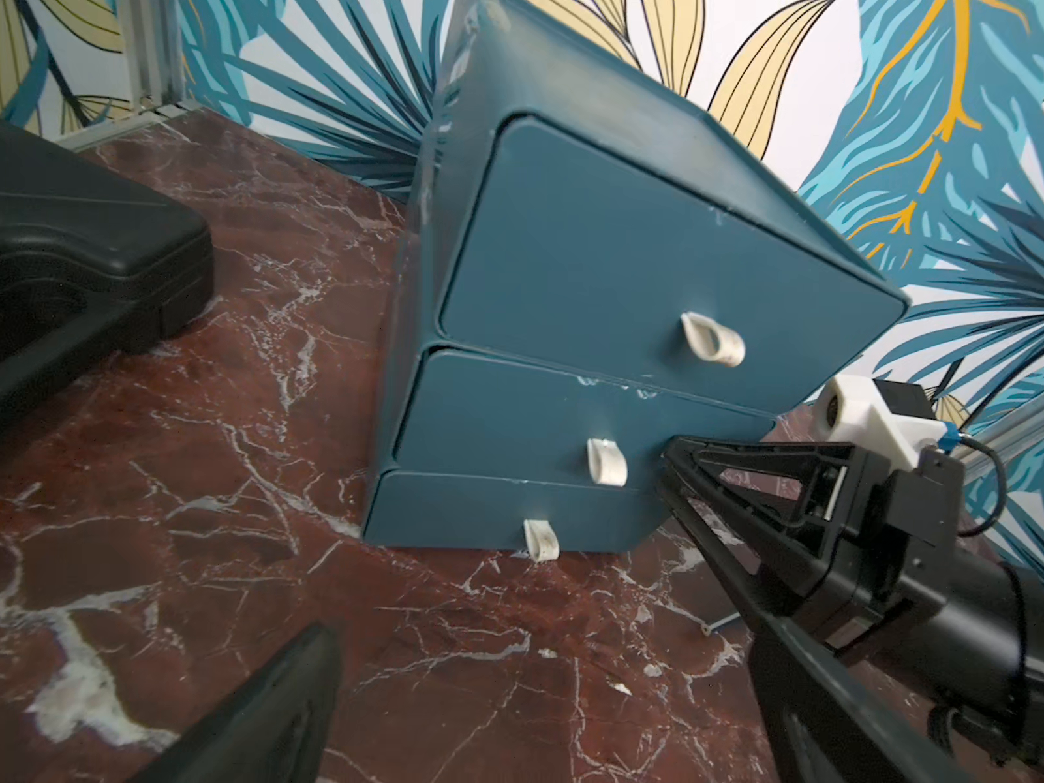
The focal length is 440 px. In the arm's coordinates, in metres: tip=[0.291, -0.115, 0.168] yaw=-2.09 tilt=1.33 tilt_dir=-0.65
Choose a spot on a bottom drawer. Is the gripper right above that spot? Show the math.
Bottom drawer: pixel (427, 509)
Going straight down, the gripper lands at: (374, 770)
Offset right in the image ≈ -0.011 m, after correcting for the viewing angle (in raw pixels, the point is right of the landing spot)
Offset up in the image ≈ 0.089 m
Image right, in the arm's axes = (cos(yaw), sin(yaw)) = (cos(-2.09), sin(-2.09)) = (-0.496, -0.868)
Image up, in the arm's axes = (-sin(yaw), cos(yaw)) = (0.868, -0.496)
Move = offset right × image right + offset up × image up = -0.011 × (-0.496, -0.868) + 0.089 × (0.868, -0.496) = (0.083, -0.035) m
New position = tip + move = (0.291, -0.115) + (0.083, -0.035) = (0.374, -0.150) m
Distance to move = √(0.083² + (-0.035)²) = 0.090 m
Lined up (within 0.02 m)? 0.090 ≥ 0.02, so no
